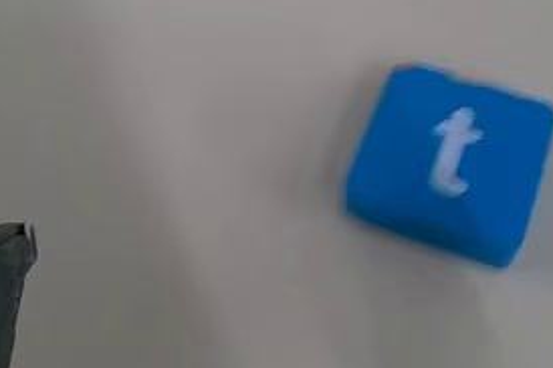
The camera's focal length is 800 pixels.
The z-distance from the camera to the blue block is 13.9 centimeters.
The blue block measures 3.1 centimeters across.
